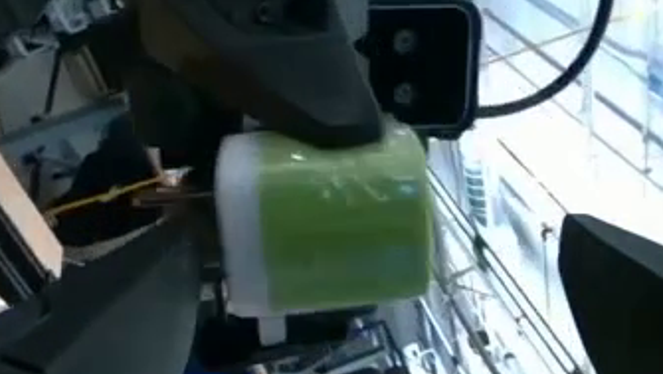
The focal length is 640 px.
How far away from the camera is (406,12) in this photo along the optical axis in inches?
8.26

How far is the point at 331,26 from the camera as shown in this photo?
0.453 feet

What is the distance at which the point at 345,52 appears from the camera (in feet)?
0.426

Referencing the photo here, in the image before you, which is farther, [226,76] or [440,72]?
[440,72]

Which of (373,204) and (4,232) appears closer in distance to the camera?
(373,204)

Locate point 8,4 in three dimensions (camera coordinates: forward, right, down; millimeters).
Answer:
(440, -231, -130)

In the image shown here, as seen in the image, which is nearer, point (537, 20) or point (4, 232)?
point (4, 232)

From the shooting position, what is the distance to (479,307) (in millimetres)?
4629

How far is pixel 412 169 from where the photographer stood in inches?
3.96

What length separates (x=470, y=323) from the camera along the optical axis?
4683mm

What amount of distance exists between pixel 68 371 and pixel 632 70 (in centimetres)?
315.9

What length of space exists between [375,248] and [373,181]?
1.1 centimetres

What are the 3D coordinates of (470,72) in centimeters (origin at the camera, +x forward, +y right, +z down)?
(21.6, 4.7, -3.9)

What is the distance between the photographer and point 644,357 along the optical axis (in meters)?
0.085

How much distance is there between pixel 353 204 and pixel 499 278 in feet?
15.422

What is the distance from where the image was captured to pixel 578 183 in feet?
12.001

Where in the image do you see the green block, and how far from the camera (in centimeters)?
(325, 210), 9.8 centimeters

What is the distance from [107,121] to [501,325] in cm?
314.2
